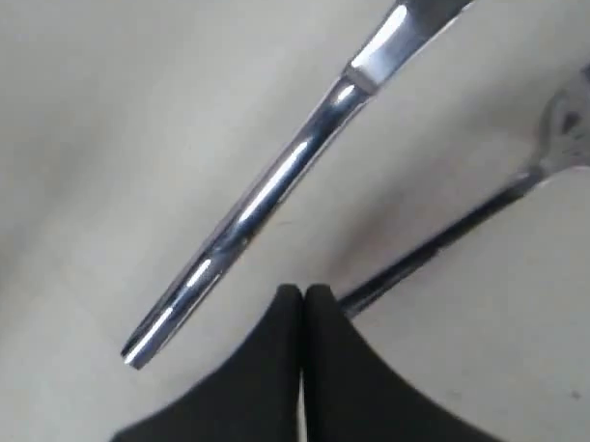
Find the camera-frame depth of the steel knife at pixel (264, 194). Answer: 0.141m.
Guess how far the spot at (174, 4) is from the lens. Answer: 0.132m.
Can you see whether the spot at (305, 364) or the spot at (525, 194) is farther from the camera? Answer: The spot at (525, 194).
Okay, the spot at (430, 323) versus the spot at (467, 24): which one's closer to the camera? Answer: The spot at (467, 24).
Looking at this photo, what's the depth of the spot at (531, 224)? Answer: 0.134m.
